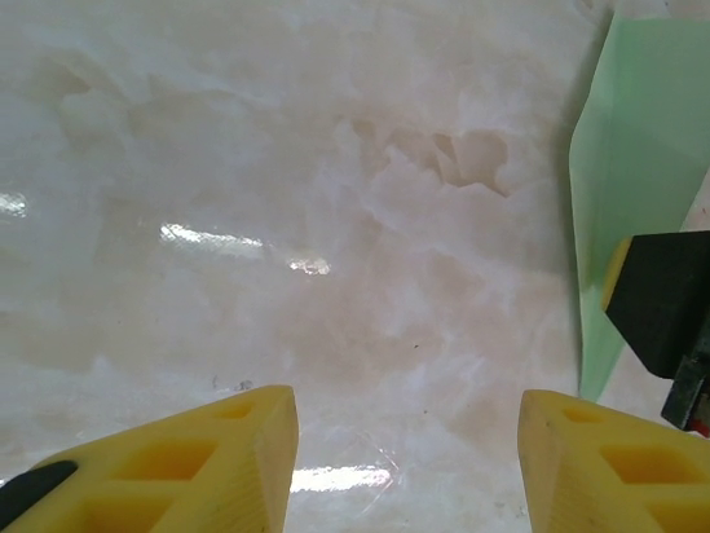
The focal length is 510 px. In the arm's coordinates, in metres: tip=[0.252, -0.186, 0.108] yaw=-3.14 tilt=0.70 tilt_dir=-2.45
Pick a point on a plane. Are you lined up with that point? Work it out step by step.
Plane: at (653, 133)
Going straight down, the gripper lands at: (255, 318)
Offset right in the image ≈ 0.217 m
Offset up in the image ≈ 0.082 m
Image right, in the arm's axes = (cos(yaw), sin(yaw)) = (cos(-3.14), sin(-3.14)) = (-1.000, -0.002)
Image up, in the arm's axes = (-sin(yaw), cos(yaw)) = (0.002, -1.000)
Move = offset right × image right + offset up × image up = 0.217 × (-1.000, -0.002) + 0.082 × (0.002, -1.000) = (-0.217, -0.082) m
Target = tip + move = (0.252, -0.186) + (-0.217, -0.082) = (0.035, -0.268) m
Length of the move = √((-0.217)² + (-0.082)²) = 0.232 m
Lined up (within 0.02 m)? 0.232 ≥ 0.02, so no
